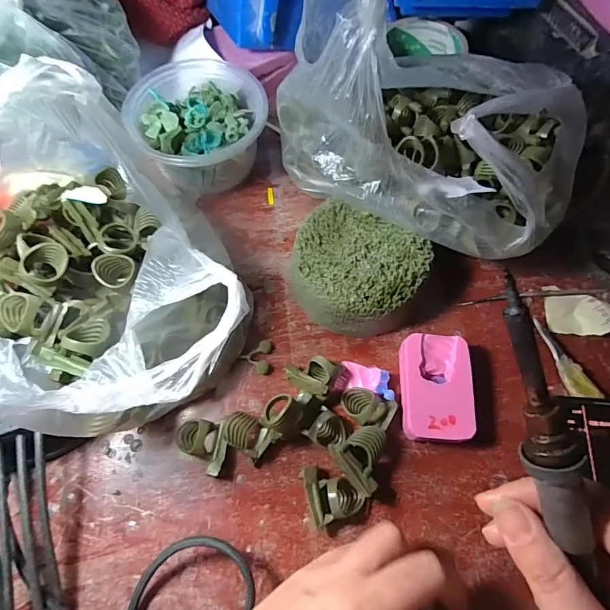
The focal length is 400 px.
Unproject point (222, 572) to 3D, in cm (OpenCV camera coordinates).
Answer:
(-5.0, 16.5, 24.9)

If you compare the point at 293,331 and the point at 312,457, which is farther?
the point at 293,331

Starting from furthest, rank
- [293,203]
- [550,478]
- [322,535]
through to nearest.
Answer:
[293,203]
[322,535]
[550,478]

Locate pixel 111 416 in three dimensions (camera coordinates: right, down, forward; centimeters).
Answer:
(-11.2, 6.5, 23.5)

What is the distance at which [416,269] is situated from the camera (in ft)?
0.941

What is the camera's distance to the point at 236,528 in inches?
10.22

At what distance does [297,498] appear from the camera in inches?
10.46

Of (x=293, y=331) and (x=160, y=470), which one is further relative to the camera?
(x=293, y=331)

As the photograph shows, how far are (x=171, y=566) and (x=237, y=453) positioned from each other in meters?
0.076

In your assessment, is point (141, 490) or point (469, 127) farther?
point (141, 490)

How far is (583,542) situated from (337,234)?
22.1 cm

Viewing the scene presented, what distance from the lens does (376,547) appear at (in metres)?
0.216

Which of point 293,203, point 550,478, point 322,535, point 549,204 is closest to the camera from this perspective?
point 550,478

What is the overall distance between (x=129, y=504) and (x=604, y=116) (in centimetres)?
48.1

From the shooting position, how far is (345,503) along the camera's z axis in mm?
259

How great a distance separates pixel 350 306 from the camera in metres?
0.282

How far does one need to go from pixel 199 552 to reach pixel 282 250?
0.228 m

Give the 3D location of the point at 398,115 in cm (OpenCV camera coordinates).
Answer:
(7.4, -14.9, 31.8)

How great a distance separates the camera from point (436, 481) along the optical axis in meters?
0.269

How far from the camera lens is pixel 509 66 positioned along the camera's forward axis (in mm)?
285

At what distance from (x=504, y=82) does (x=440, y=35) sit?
0.558ft

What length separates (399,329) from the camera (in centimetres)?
31.4
